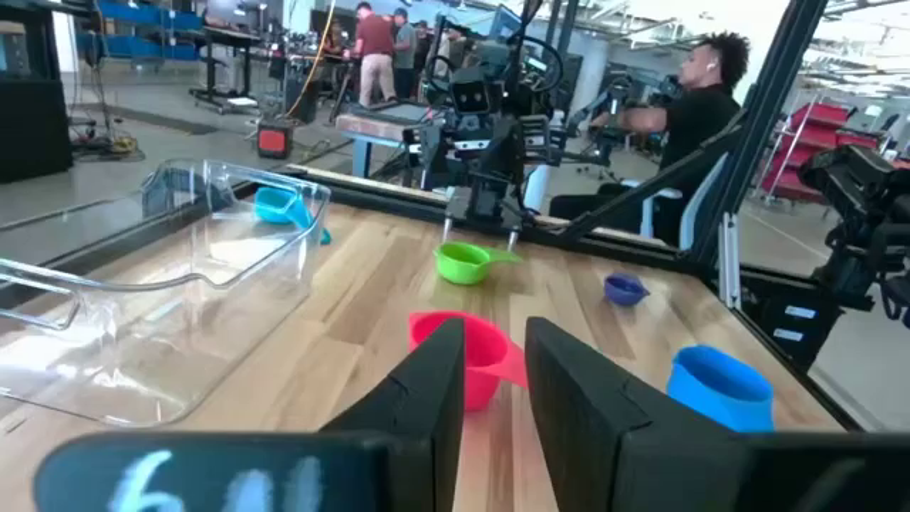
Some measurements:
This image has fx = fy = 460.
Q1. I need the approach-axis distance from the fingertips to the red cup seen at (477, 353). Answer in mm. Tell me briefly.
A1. 234 millimetres in the pointing direction.

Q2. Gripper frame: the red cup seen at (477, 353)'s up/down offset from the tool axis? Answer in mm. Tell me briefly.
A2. Just 146 millimetres down.

